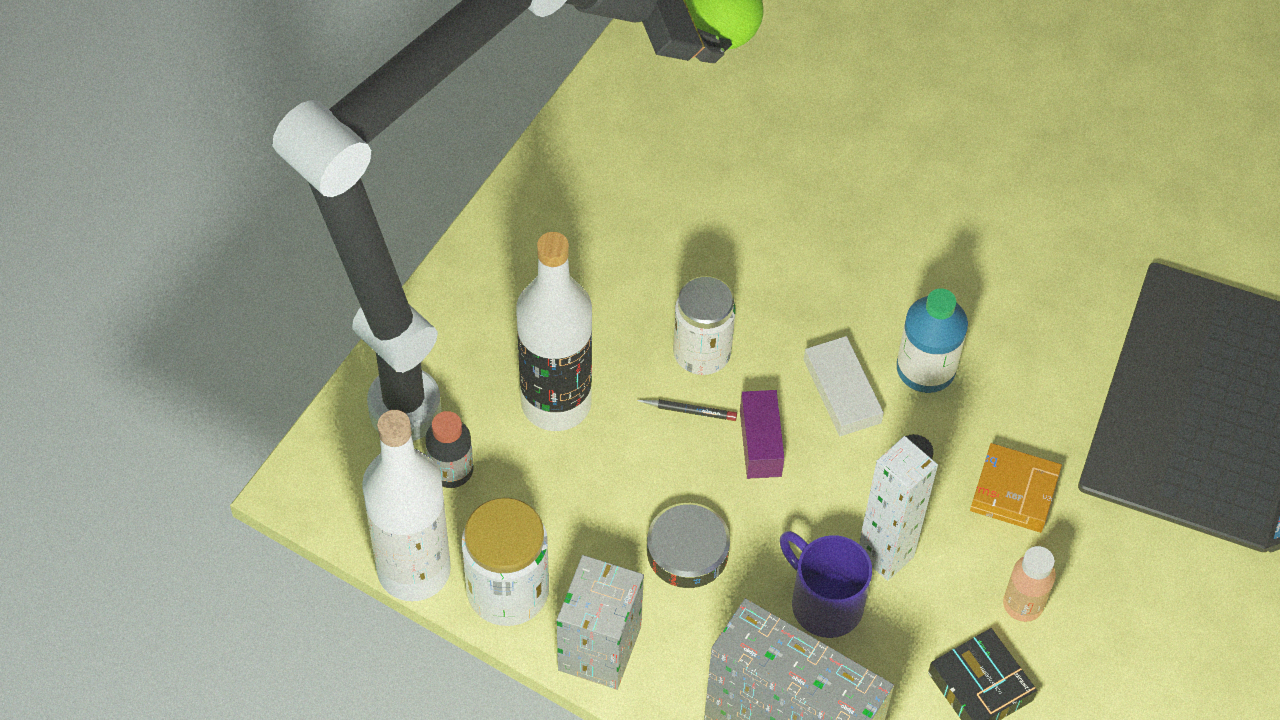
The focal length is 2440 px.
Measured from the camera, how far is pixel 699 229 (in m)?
2.733

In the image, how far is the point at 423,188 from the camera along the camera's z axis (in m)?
3.578

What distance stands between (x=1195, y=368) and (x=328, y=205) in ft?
3.281

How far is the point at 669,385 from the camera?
8.623ft

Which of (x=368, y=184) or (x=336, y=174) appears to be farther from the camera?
(x=368, y=184)

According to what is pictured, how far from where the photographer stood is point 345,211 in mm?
2192

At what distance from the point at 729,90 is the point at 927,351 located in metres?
0.454

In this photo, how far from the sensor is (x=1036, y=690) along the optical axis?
242.4cm

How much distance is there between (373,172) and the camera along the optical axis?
11.782ft

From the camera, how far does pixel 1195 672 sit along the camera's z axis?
2.468 metres

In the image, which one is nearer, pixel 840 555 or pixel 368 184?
pixel 840 555

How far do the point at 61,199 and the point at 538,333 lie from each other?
1359 mm

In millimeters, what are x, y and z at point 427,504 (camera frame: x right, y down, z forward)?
(-203, 138, 2336)

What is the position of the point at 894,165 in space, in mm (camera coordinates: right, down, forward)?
(290, -221, 2783)

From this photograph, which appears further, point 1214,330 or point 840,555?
point 1214,330

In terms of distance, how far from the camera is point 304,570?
128.26 inches

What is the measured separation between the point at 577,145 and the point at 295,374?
0.792m
